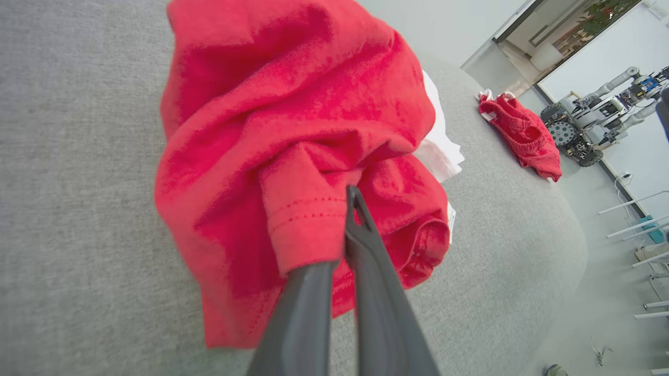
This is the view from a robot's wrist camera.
camera-nearest of the surface at (x=425, y=200) and the surface at (x=149, y=223) = the surface at (x=149, y=223)
camera range to the surface at (x=161, y=139) = 0.14 m
range to the surface at (x=76, y=171) = 0.11 m
farther from camera (the surface at (x=498, y=14) vs the surface at (x=608, y=124)) = the surface at (x=608, y=124)
estimated depth of the surface at (x=200, y=77) = 0.09 m
straight-line distance the surface at (x=608, y=124) to the surface at (x=200, y=77) = 3.06 m
